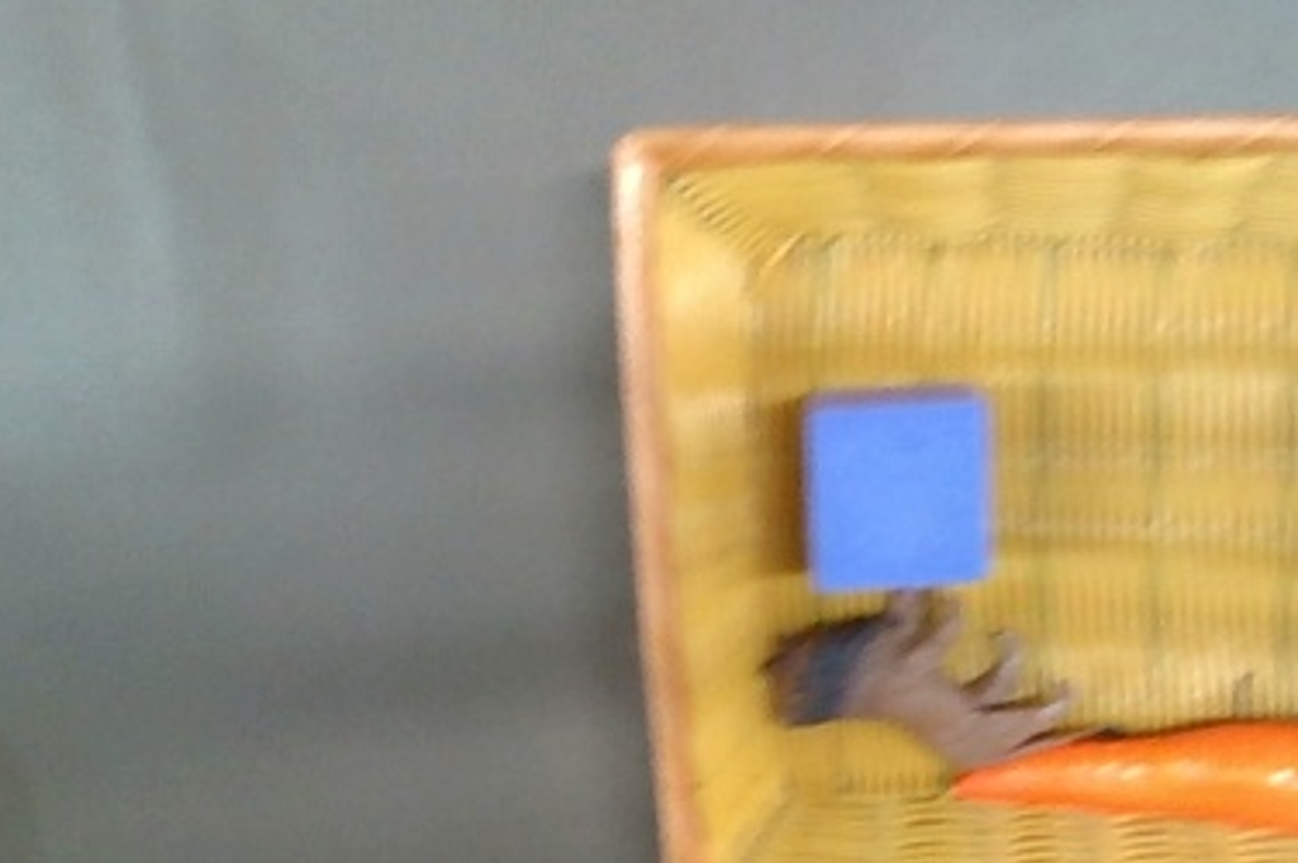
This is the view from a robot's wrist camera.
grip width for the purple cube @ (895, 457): 6 cm
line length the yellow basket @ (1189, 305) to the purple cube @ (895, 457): 13 cm
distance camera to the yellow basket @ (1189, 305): 48 cm
